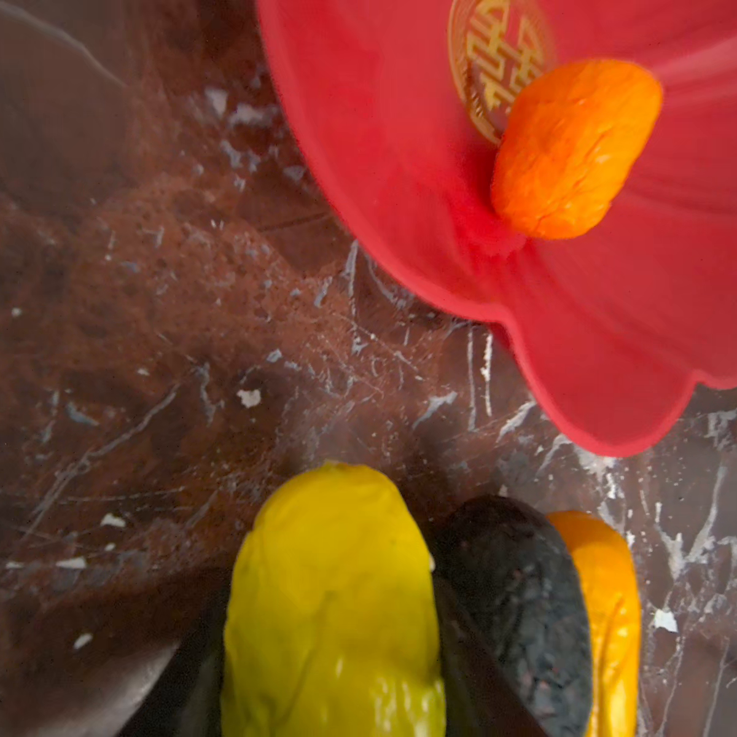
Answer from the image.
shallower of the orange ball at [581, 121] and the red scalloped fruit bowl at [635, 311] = orange ball
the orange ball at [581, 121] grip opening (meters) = 0.04
